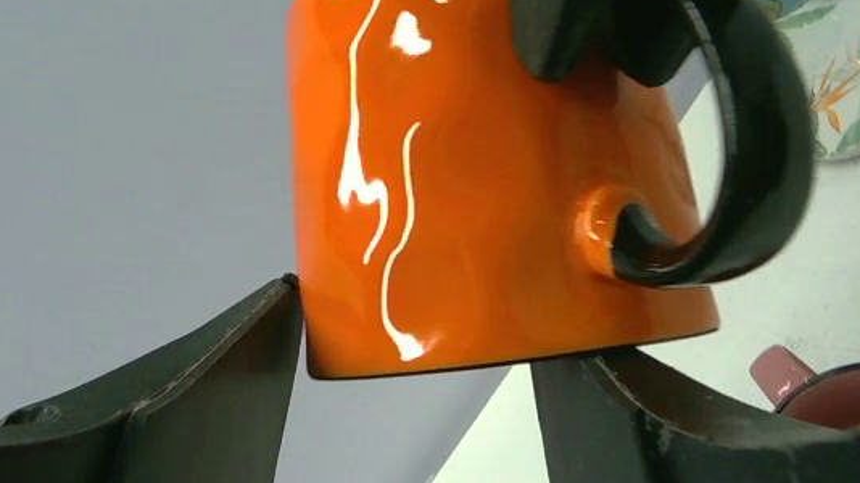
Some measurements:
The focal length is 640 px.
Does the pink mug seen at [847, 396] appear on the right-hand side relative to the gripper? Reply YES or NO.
YES.
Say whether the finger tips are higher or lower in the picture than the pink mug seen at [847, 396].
Higher.
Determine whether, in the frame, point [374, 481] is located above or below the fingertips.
Below.
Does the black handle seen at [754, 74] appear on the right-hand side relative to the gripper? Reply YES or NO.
YES.
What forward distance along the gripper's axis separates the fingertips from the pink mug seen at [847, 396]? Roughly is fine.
2 centimeters.
